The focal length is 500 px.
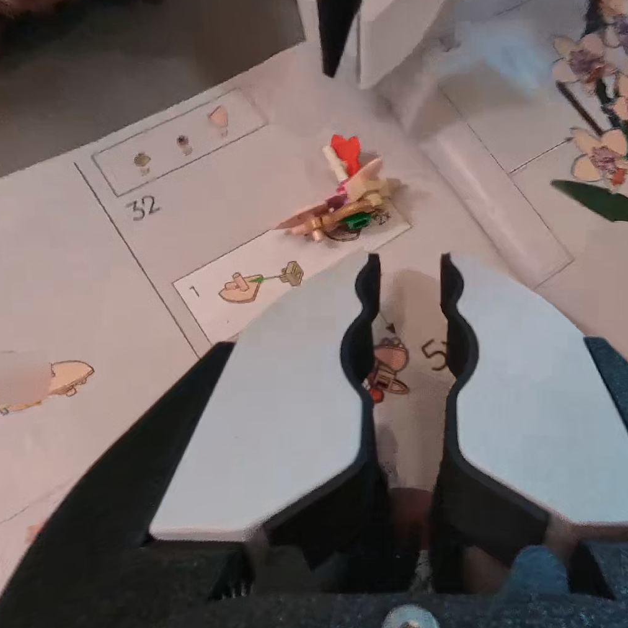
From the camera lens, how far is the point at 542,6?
0.624ft

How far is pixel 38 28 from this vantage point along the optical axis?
18.9cm

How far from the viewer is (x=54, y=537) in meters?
0.072

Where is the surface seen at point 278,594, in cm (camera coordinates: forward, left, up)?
(6.0, 0.3, -3.1)

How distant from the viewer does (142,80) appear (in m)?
0.184

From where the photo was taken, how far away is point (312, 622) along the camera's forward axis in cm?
5.3

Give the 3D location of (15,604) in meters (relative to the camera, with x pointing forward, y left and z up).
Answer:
(0.066, 0.032, -0.032)

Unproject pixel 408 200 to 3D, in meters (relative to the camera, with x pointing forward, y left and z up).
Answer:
(0.170, -0.036, 0.041)

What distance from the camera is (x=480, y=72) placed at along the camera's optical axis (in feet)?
0.599

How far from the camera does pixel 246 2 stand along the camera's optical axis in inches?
7.55

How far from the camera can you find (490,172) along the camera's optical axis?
0.564 ft

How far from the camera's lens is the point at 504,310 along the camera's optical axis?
9.6 cm
